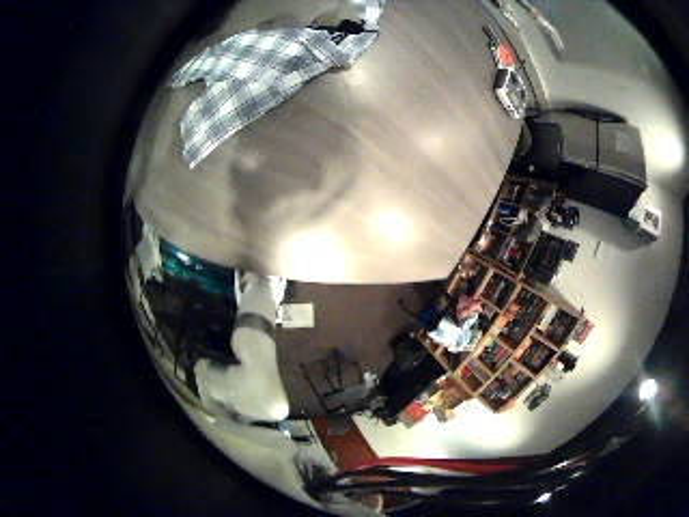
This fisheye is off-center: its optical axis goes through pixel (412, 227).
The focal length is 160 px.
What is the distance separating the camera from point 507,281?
183.6 cm

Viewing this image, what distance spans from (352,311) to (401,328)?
84.1cm

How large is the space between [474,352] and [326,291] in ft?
5.81

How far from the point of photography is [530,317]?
1.43 metres

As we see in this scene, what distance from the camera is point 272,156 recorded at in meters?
0.20

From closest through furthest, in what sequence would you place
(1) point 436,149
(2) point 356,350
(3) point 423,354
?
(1) point 436,149 → (2) point 356,350 → (3) point 423,354

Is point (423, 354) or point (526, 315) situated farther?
point (423, 354)

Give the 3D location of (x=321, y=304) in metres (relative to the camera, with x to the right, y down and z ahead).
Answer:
(-0.768, 0.648, 1.164)

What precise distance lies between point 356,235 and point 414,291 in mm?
1595

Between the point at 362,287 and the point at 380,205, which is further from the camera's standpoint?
the point at 362,287

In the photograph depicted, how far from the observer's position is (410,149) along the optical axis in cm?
33.5

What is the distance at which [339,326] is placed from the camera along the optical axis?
1.32m

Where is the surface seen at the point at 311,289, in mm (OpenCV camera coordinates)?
(-796, 484, 1080)

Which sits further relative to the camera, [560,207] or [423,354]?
[423,354]

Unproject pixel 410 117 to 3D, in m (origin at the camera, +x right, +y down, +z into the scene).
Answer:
(-0.007, -0.237, 0.306)

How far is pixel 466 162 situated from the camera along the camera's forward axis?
446mm

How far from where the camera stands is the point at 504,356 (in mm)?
1366

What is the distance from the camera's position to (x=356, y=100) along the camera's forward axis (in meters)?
0.24

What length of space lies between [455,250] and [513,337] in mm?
1869

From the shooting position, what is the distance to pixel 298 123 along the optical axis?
201 millimetres

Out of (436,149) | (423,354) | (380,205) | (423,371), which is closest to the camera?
(380,205)

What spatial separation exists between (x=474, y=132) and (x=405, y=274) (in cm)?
47.3

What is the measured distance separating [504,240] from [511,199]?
590mm
